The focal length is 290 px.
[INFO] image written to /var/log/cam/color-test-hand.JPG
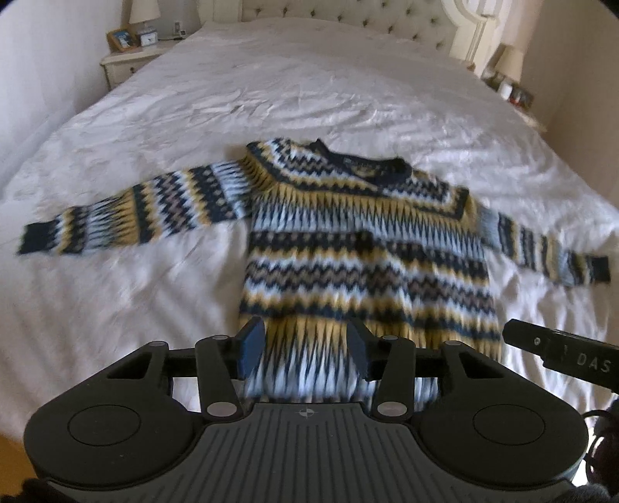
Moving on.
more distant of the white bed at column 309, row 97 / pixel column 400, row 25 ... pixel column 400, row 25
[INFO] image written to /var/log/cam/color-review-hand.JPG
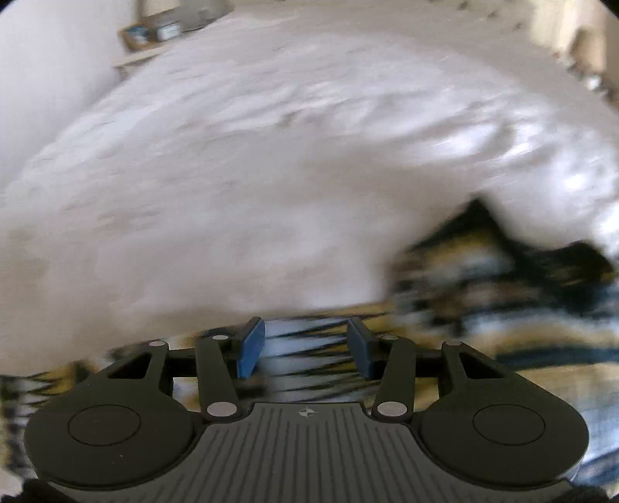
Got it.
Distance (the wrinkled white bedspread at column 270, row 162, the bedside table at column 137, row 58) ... 56 inches
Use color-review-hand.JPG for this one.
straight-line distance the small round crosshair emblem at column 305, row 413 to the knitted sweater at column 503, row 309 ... 7 inches
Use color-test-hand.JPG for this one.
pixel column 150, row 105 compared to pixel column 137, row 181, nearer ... pixel column 137, row 181
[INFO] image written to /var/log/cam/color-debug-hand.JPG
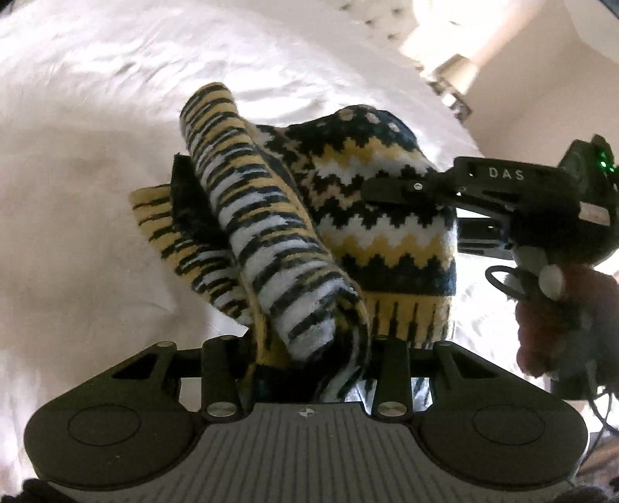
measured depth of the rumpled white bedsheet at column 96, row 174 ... 8 inches
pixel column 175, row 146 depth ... 10 inches
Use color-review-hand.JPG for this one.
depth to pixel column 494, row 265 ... 7 inches
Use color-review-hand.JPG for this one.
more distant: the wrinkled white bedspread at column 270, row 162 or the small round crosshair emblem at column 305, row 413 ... the wrinkled white bedspread
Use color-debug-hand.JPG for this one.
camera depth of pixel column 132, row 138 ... 9 inches
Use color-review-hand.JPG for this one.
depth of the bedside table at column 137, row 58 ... 39 inches
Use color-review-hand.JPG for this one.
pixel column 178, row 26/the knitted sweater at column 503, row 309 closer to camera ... the knitted sweater at column 503, row 309
